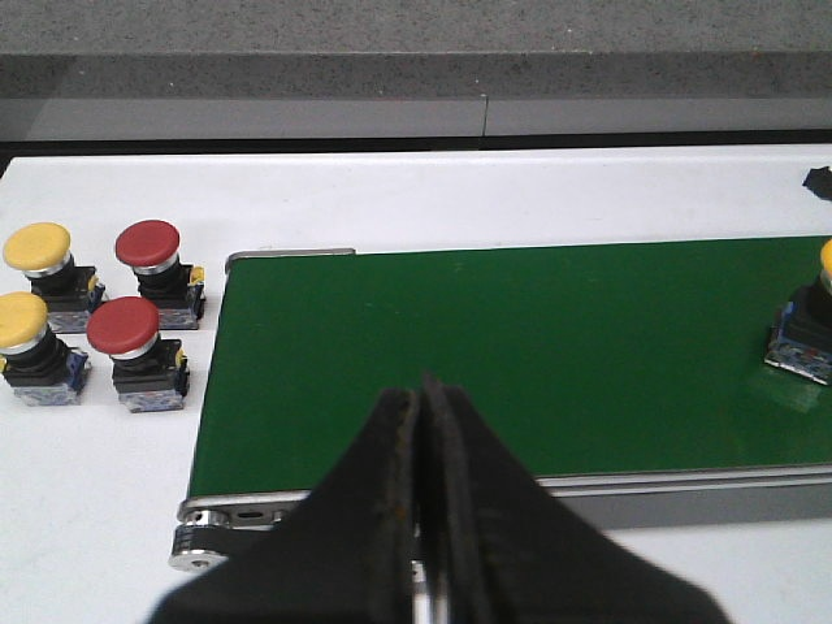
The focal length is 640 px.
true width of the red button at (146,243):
37 mm
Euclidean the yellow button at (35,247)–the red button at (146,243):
65 mm
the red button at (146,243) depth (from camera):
390 mm
